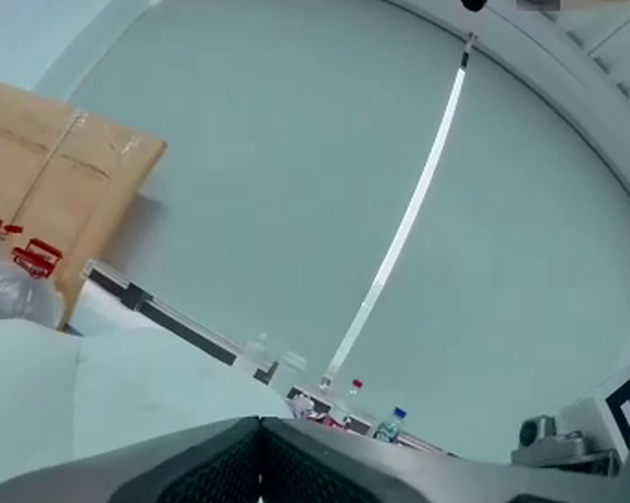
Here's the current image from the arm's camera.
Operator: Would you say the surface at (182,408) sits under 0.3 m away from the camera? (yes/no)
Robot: No.
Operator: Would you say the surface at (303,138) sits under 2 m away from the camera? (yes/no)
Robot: Yes.
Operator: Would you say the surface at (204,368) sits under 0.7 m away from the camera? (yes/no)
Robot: Yes.
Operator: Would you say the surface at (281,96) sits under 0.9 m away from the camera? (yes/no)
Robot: No.
